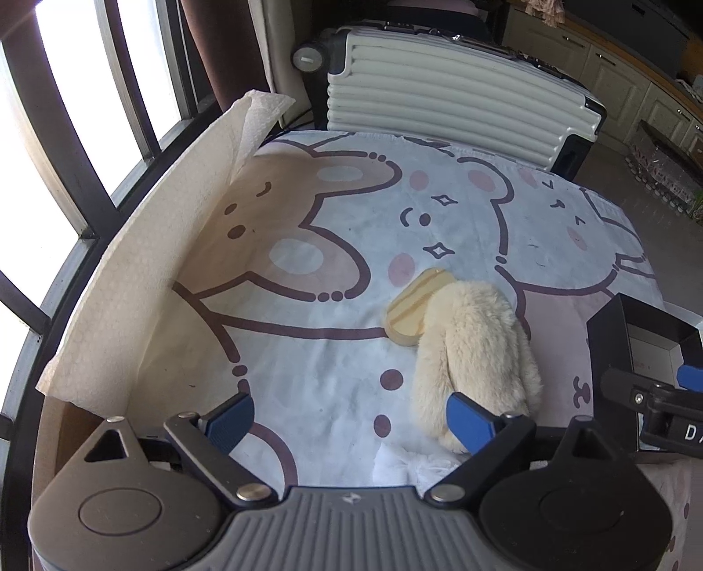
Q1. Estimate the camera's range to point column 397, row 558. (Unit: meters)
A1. Approx. 0.044 m.

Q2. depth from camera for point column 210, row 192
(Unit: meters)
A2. Approx. 0.339 m.

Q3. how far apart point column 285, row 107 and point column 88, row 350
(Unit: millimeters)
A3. Approx. 390 mm.

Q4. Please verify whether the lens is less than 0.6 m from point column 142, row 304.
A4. Yes.

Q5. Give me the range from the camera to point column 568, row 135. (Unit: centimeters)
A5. Approx. 41.3 cm.

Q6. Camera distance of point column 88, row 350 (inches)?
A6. Approx. 7.3 in.

